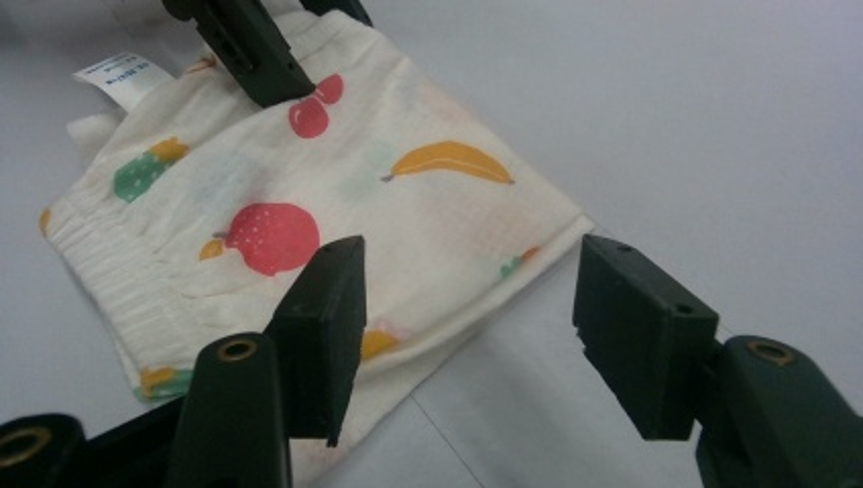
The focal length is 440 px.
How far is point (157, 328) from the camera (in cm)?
14.0
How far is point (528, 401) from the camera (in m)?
0.136
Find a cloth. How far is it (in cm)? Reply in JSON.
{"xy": [226, 184], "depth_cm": 16.4}
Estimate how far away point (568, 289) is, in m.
0.155
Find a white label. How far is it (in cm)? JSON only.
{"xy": [127, 76], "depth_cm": 19.8}
